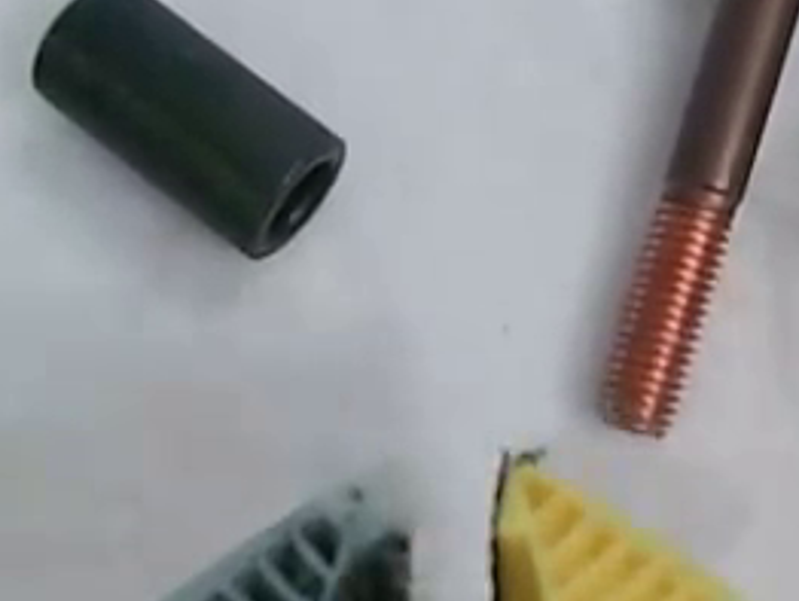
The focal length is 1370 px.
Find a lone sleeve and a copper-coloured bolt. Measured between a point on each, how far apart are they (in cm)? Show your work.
Lone sleeve: pixel (190, 114), depth ≈ 16.4 cm
Copper-coloured bolt: pixel (748, 114), depth ≈ 17.0 cm
Offset in the image plane ≈ 6.8 cm
Depth offset = 17.0 − 16.4 = 0.6 cm
Total distance = √(offset in the image plane² + depth offset²) = √(6.8² + 0.6²) = 6.8 cm
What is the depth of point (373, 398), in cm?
17.2
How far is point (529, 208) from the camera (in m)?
0.176
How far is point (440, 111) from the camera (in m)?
0.179
